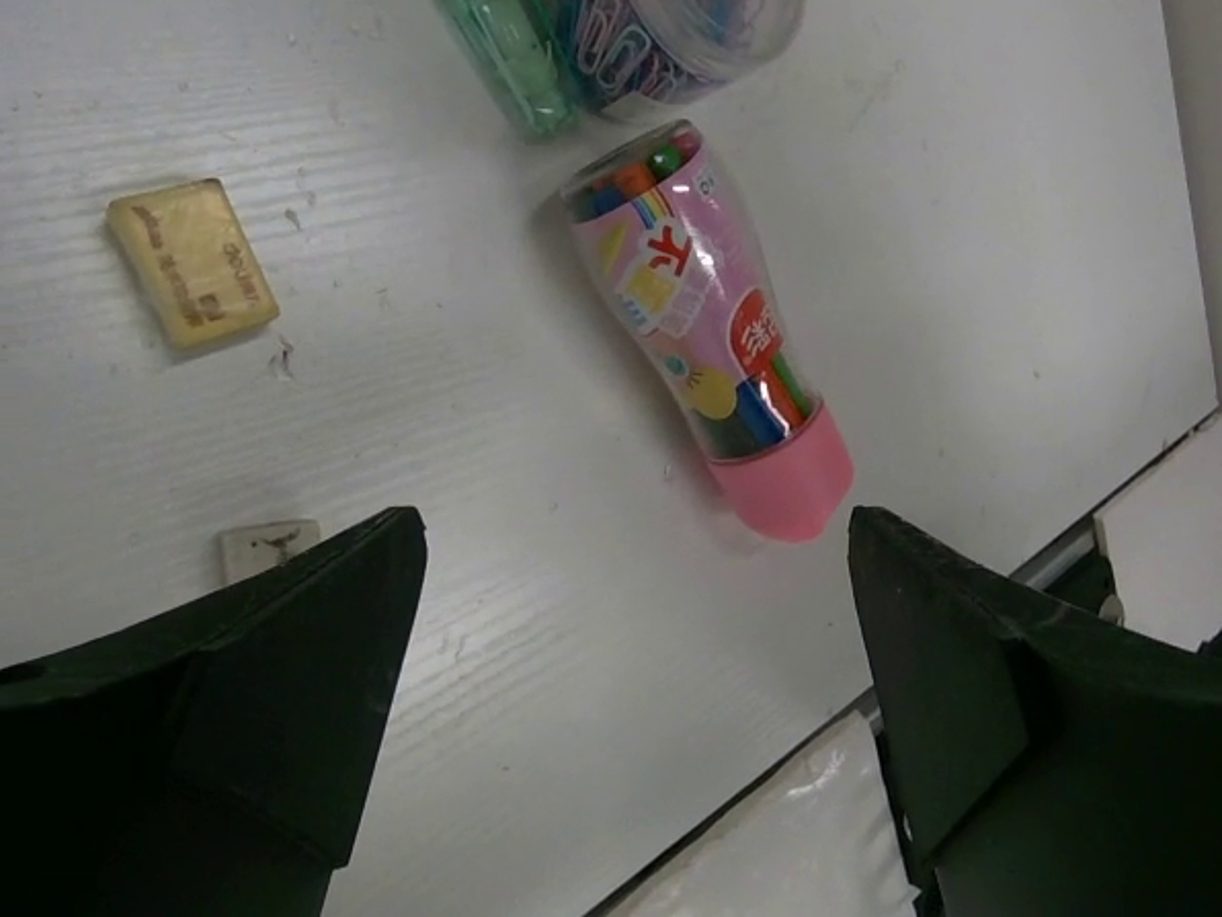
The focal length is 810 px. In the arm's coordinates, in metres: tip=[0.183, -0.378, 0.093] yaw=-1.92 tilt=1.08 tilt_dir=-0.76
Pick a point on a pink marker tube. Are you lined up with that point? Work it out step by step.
Pink marker tube: pixel (663, 228)
Going straight down, the gripper lands at: (450, 511)
Gap right in the image ≈ 0.042 m
Gap up in the image ≈ 0.075 m
Image right, in the arm's axes = (cos(yaw), sin(yaw)) = (cos(-1.92), sin(-1.92)) = (-0.342, -0.940)
Image up, in the arm's axes = (-sin(yaw), cos(yaw)) = (0.940, -0.342)
Move = gap right × image right + gap up × image up = 0.042 × (-0.342, -0.940) + 0.075 × (0.940, -0.342) = (0.056, -0.065) m
Target = tip + move = (0.183, -0.378) + (0.056, -0.065) = (0.239, -0.443) m
Distance to move = √(0.056² + (-0.065)²) = 0.086 m
Lined up (within 0.02 m)? 0.086 ≥ 0.02, so no
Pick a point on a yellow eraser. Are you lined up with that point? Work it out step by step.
Yellow eraser: pixel (179, 234)
Going straight down, the gripper lands at: (450, 511)
Gap right in the image ≈ -0.068 m
Gap up in the image ≈ 0.060 m
Image right, in the arm's axes = (cos(yaw), sin(yaw)) = (cos(-1.92), sin(-1.92)) = (-0.342, -0.940)
Image up, in the arm's axes = (-sin(yaw), cos(yaw)) = (0.940, -0.342)
Move = gap right × image right + gap up × image up = -0.068 × (-0.342, -0.940) + 0.060 × (0.940, -0.342) = (0.080, 0.043) m
Target = tip + move = (0.183, -0.378) + (0.080, 0.043) = (0.263, -0.335) m
Distance to move = √(0.080² + 0.043²) = 0.091 m
Lined up (within 0.02 m)? 0.091 ≥ 0.02, so no
